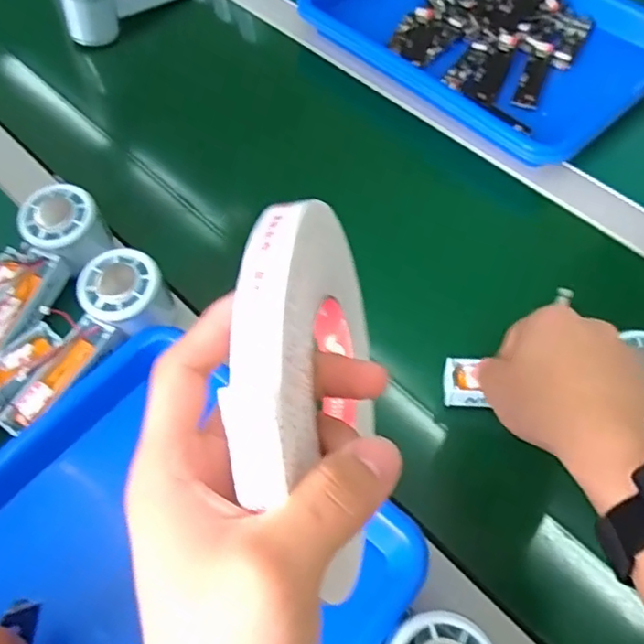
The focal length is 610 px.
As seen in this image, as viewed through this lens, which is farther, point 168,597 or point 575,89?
point 575,89

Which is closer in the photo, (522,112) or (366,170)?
(522,112)

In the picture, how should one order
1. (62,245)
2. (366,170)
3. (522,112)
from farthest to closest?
(366,170), (522,112), (62,245)

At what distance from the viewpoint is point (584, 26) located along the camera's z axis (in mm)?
664

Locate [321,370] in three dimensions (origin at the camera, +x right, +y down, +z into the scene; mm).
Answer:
(-1, 18, 223)

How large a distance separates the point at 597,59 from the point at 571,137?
0.142 metres

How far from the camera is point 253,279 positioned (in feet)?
0.653

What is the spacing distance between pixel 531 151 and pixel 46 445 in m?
0.468

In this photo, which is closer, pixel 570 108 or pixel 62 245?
pixel 62 245

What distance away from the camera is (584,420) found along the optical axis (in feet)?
1.030

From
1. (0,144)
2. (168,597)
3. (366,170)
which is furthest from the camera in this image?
(366,170)

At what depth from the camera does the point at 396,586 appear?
14.25 inches

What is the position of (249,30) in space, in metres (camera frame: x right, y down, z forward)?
(-0.095, -0.373, 0.779)

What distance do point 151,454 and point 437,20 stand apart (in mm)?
614

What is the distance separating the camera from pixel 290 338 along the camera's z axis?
196 mm

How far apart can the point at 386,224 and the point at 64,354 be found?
23.26 inches

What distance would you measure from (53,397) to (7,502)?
0.242 ft

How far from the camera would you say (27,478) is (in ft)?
1.315

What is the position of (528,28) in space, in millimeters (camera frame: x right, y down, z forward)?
(211, -302, 645)

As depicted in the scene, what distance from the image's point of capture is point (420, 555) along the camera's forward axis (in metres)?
0.366

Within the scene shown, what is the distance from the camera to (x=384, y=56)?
627 millimetres

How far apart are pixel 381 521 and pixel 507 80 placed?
457mm

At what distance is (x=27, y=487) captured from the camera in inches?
15.84
